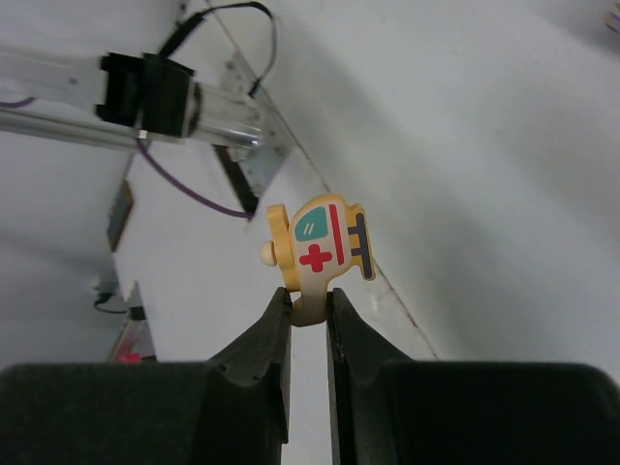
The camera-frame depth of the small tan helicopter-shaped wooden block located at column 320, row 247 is 13 cm.
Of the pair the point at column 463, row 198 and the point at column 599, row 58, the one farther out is the point at column 463, row 198.
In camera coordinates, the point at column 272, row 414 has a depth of 7 cm.
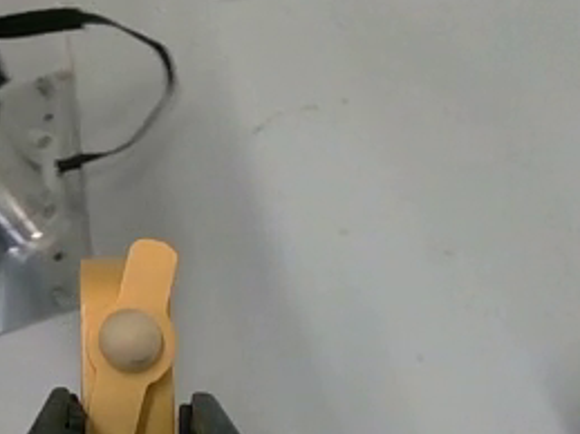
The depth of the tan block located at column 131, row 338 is 13 cm.
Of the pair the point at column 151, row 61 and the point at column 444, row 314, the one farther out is the point at column 151, row 61.
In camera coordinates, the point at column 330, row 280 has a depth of 46 cm.
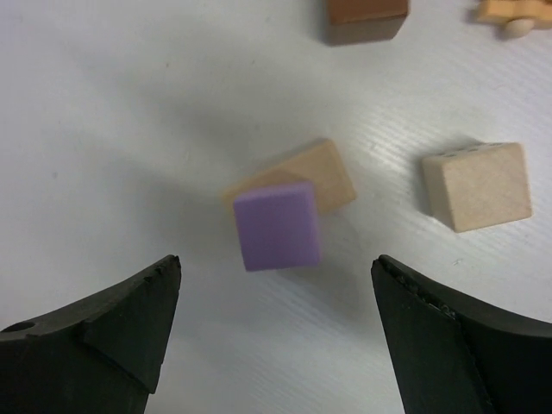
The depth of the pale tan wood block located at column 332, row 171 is 15 cm.
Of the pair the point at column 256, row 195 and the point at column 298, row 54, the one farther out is the point at column 298, row 54.
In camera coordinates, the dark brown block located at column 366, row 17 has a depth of 12 cm.
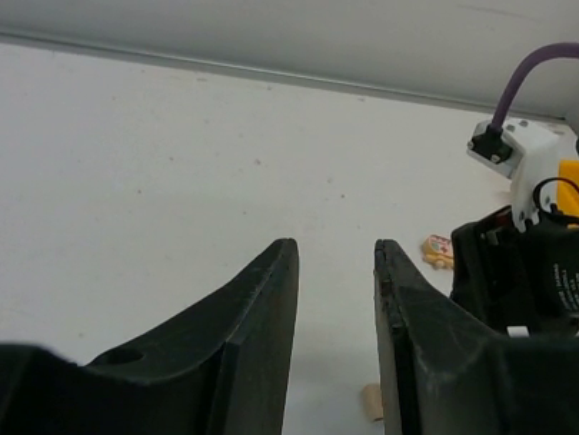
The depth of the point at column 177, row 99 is 69 cm.
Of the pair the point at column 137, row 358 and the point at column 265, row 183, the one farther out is the point at column 265, row 183.
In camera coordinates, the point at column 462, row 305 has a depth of 35 cm.
